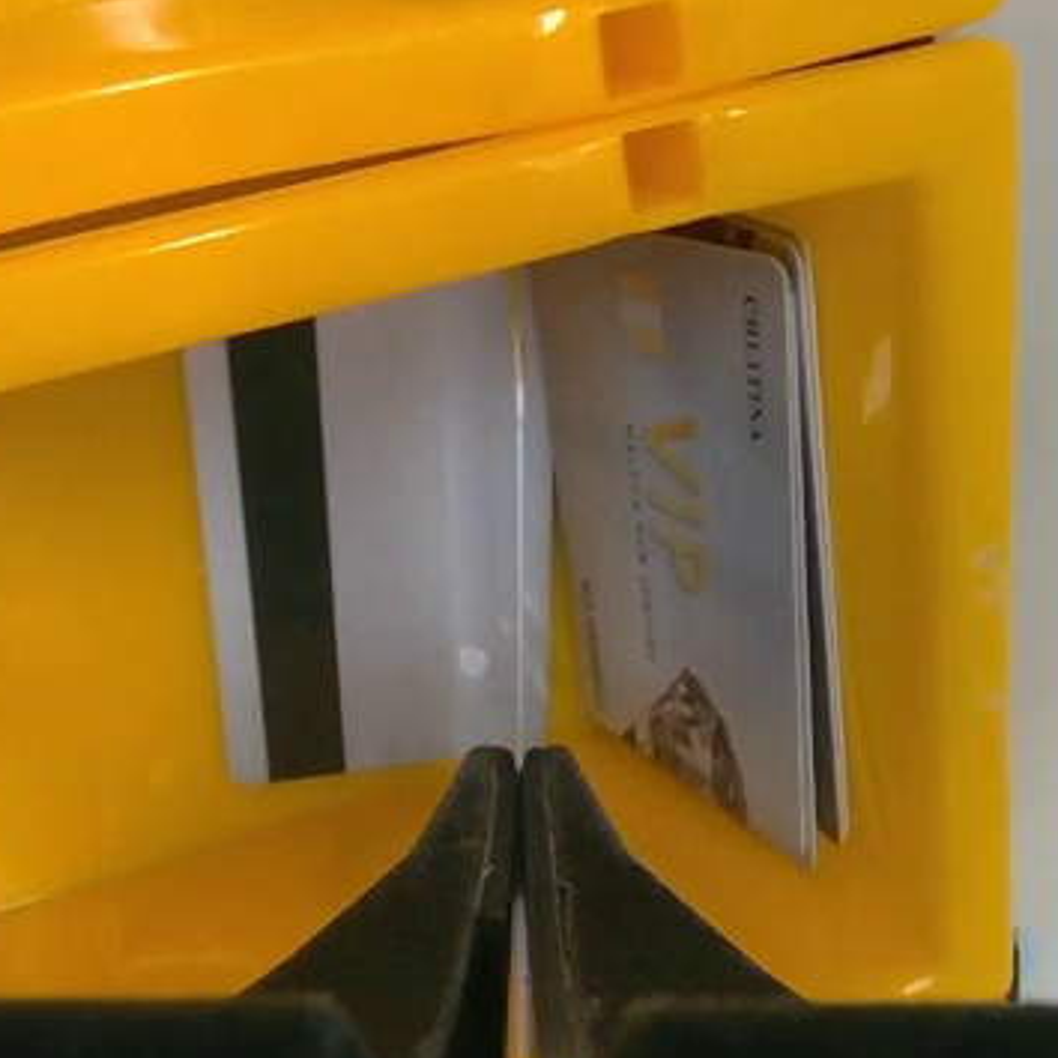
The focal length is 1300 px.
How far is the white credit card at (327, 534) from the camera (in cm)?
19.7
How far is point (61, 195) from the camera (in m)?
0.099
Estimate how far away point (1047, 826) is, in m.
0.210
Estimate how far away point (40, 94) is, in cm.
9.7
